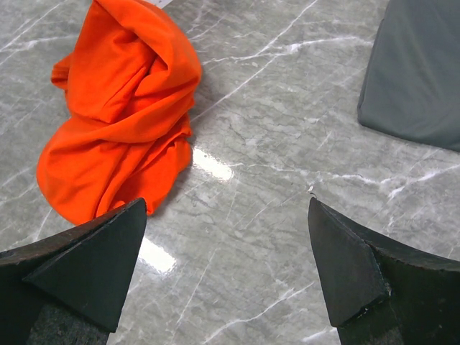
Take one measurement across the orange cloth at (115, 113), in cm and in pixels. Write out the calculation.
Physical size ≈ 13.7 cm
Edge pixels: (68, 106), (189, 124)
Apparent size = √((189 - 68)² + (124 - 106)²) = 122 px
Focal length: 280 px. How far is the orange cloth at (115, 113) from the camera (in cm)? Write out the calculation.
Distance from the camera = focal length × physical size / apparent size = 280 × 13.7 / 122 = 31.4 cm
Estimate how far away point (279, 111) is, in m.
0.35
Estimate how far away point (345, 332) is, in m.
0.10
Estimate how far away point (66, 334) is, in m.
0.08
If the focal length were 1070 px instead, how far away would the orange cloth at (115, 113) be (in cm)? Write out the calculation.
Distance from the camera = focal length × physical size / apparent size = 1070 × 13.7 / 122 = 120.2 cm
